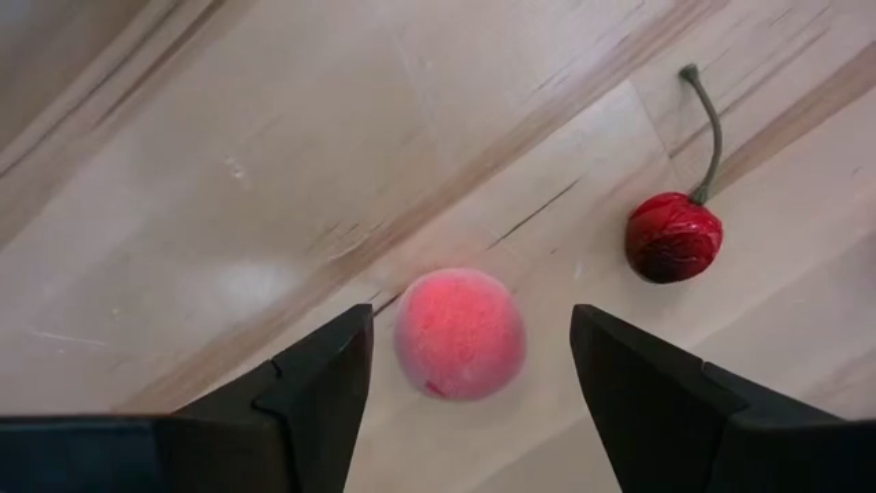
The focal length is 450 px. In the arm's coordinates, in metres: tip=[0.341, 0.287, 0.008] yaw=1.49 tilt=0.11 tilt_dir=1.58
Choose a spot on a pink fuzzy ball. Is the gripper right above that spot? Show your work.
Pink fuzzy ball: at (460, 336)
Going straight down, the gripper lands at: (482, 328)
Offset right in the image ≈ -0.006 m
Offset up in the image ≈ 0.003 m
Image right, in the arm's axes = (cos(yaw), sin(yaw)) = (cos(1.49), sin(1.49)) = (0.081, 0.997)
Image up, in the arm's axes = (-sin(yaw), cos(yaw)) = (-0.997, 0.081)
Move = offset right × image right + offset up × image up = -0.006 × (0.081, 0.997) + 0.003 × (-0.997, 0.081) = (-0.003, -0.006) m
Goal = tip + move = (0.341, 0.287) + (-0.003, -0.006) = (0.338, 0.281) m
Distance to move = √((-0.003)² + (-0.006)²) = 0.007 m
Lined up (within 0.02 m)? 0.007 < 0.02, so yes
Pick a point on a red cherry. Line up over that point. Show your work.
Red cherry: at (674, 236)
Going straight down, the gripper lands at: (482, 328)
Offset right in the image ≈ 0.048 m
Offset up in the image ≈ 0.021 m
Image right, in the arm's axes = (cos(yaw), sin(yaw)) = (cos(1.49), sin(1.49)) = (0.081, 0.997)
Image up, in the arm's axes = (-sin(yaw), cos(yaw)) = (-0.997, 0.081)
Move = offset right × image right + offset up × image up = 0.048 × (0.081, 0.997) + 0.021 × (-0.997, 0.081) = (-0.017, 0.050) m
Goal = tip + move = (0.341, 0.287) + (-0.017, 0.050) = (0.324, 0.337) m
Distance to move = √((-0.017)² + 0.050²) = 0.053 m
Lined up already (within 0.02 m)? 0.053 ≥ 0.02, so no
